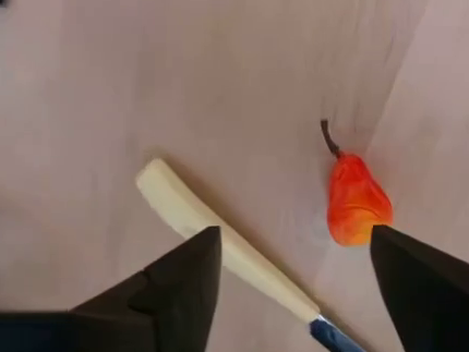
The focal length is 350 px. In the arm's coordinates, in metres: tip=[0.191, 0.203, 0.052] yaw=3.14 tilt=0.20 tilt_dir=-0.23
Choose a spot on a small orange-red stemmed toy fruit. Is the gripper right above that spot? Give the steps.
Small orange-red stemmed toy fruit: at (360, 209)
Spot straight below the gripper: (307, 185)
Error right in the picture ≈ 0.022 m
Error up in the picture ≈ -0.002 m
Picture right, in the arm's axes = (cos(yaw), sin(yaw)) = (cos(3.14), sin(3.14)) = (-1.000, 0.002)
Picture up, in the arm's axes = (-sin(yaw), cos(yaw)) = (-0.002, -1.000)
Move = error right · picture right + error up · picture up = 0.022 · (-1.000, 0.002) + (-0.002) · (-0.002, -1.000) = (-0.022, 0.002) m
Target = tip + move = (0.191, 0.203) + (-0.022, 0.002) = (0.169, 0.205) m
Distance to move = √((-0.022)² + 0.002²) = 0.022 m
Lined up (within 0.02 m)? 0.022 ≥ 0.02, so no
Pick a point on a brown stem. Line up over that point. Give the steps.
Brown stem: at (333, 146)
Spot straight below the gripper: (307, 185)
Error right in the picture ≈ 0.010 m
Error up in the picture ≈ 0.018 m
Picture right, in the arm's axes = (cos(yaw), sin(yaw)) = (cos(3.14), sin(3.14)) = (-1.000, 0.002)
Picture up, in the arm's axes = (-sin(yaw), cos(yaw)) = (-0.002, -1.000)
Move = error right · picture right + error up · picture up = 0.010 · (-1.000, 0.002) + 0.018 · (-0.002, -1.000) = (-0.010, -0.018) m
Target = tip + move = (0.191, 0.203) + (-0.010, -0.018) = (0.181, 0.185) m
Distance to move = √((-0.010)² + (-0.018)²) = 0.021 m
Already lined up (within 0.02 m)? 0.021 ≥ 0.02, so no
